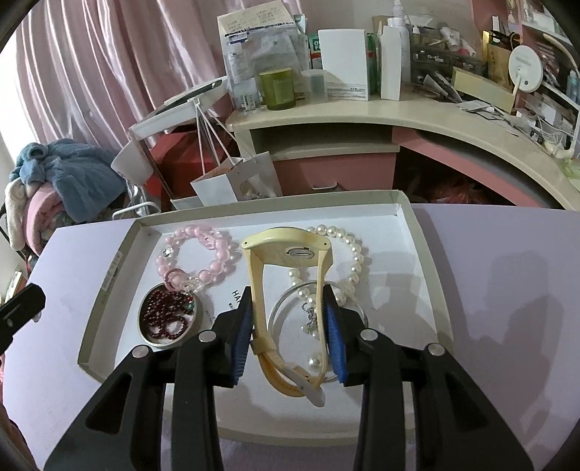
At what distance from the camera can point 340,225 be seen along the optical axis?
8.00 inches

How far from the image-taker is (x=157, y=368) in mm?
61

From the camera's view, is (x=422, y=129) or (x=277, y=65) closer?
(x=422, y=129)

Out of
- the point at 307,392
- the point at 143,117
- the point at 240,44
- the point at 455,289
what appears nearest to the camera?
the point at 307,392

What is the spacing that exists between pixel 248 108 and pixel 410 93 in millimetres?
454

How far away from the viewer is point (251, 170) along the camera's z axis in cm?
49.9

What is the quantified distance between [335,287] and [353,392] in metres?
0.077

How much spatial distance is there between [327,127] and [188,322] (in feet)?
1.806

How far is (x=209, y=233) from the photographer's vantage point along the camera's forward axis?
0.727ft

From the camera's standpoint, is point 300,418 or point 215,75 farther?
point 215,75

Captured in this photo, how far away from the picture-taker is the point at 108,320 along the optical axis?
0.550 ft

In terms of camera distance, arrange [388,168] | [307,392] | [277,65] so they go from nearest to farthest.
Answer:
[307,392]
[277,65]
[388,168]

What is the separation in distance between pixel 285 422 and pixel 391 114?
528 millimetres

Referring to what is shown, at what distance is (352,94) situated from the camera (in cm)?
46.2

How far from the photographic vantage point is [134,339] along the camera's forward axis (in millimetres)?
161

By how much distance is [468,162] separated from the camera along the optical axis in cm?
35.9

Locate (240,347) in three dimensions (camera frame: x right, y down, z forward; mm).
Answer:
(-18, 41, 76)

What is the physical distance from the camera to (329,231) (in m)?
0.197

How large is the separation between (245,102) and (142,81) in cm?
55.6

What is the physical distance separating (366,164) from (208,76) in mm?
621

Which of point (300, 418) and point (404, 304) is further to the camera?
point (404, 304)

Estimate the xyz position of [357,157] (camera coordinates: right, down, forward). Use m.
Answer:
(0.165, -0.190, 0.520)

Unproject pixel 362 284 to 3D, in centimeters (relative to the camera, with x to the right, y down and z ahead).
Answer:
(5.5, 3.7, 16.6)
